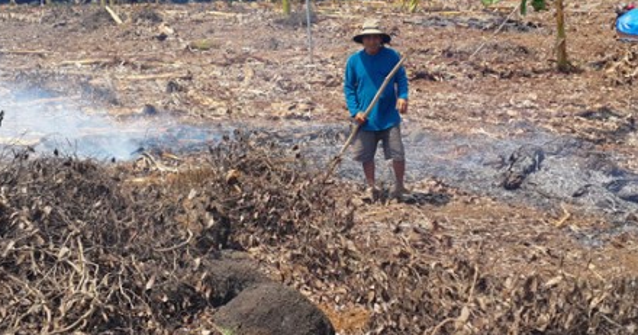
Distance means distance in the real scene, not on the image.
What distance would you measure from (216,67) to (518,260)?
9.15 metres

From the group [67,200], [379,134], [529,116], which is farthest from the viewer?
[529,116]

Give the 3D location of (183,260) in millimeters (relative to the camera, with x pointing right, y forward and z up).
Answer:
(-851, 4651, -583)

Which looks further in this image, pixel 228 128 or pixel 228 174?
pixel 228 128

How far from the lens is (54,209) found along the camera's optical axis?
4.55 meters

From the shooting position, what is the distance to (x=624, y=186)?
688 cm

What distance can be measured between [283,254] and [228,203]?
1.97 feet

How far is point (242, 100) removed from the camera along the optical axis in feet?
36.1

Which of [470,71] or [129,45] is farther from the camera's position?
[129,45]

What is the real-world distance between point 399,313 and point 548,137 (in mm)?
5521

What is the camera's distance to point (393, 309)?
12.7ft

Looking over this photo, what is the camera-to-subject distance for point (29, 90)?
1075 cm

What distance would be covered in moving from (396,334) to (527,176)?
374 centimetres

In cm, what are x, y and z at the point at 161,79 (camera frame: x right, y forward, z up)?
(-258, 1206, 145)

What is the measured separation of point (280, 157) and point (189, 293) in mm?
1852

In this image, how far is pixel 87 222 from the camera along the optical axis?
14.7 feet

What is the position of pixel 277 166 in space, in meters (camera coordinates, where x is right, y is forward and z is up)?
(-0.33, 5.90, 0.01)

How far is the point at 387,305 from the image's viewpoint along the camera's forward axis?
12.9ft

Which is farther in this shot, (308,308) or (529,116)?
(529,116)

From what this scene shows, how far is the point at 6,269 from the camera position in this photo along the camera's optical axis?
13.7 ft

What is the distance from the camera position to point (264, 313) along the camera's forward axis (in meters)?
4.27

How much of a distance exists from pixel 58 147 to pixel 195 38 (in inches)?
373

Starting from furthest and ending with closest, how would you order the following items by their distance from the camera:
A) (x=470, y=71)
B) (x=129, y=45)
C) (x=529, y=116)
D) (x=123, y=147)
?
(x=129, y=45), (x=470, y=71), (x=529, y=116), (x=123, y=147)
